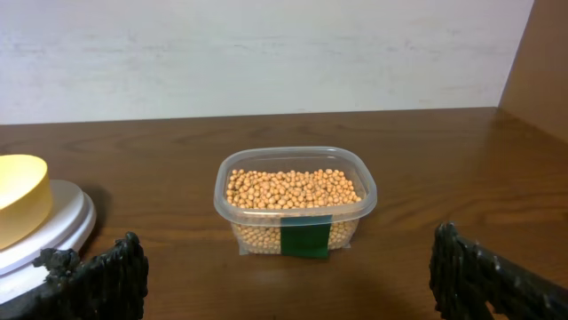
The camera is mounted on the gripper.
In the camera image, which side of the gripper is the white scale near [62, 234] on: left or right? Answer: left
Does forward motion of 260 millimetres put the gripper's fingertips on the far side of the point level with the white scale near [62, 234]? Reply YES or NO. Answer: YES
Which lateral direction in the image, right or left, should the pale yellow-green bowl near [27, 201] be shifted to align with the gripper? Answer: right
